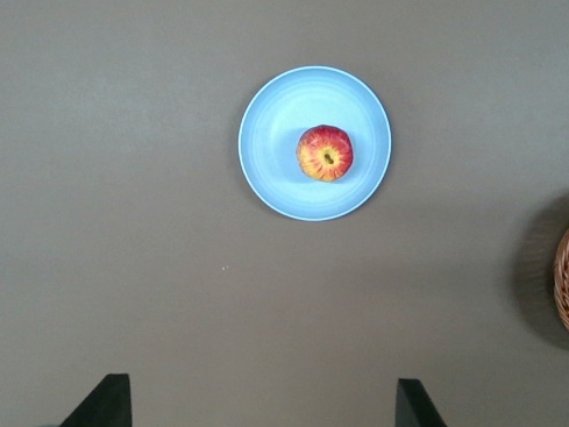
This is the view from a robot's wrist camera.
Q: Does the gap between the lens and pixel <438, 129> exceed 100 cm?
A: nope
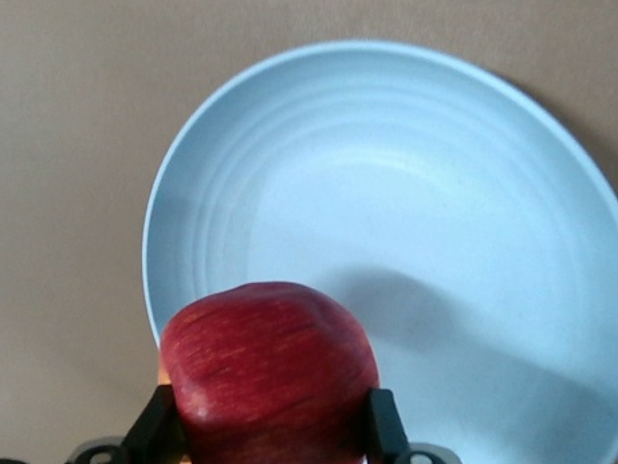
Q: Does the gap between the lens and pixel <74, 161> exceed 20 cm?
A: yep
